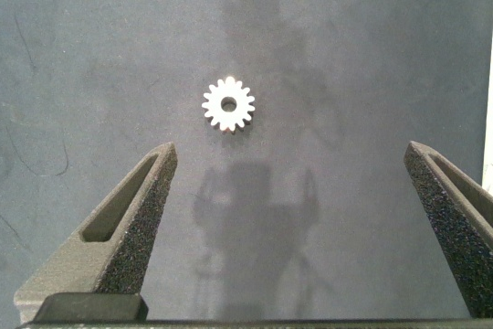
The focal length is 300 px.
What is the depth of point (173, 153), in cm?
12.2
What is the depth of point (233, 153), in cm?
31.4
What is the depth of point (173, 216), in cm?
30.9
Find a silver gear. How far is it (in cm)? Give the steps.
Location: (227, 91)
Edges: (207, 93), (251, 117)
Size in the image = √((251 − 207)² + (117 − 93)²) = 50 px
True size ≈ 4.9 cm
Depth = focal length × true size ÷ size in the image = 300 × 4.9 ÷ 50 = 29.4 cm
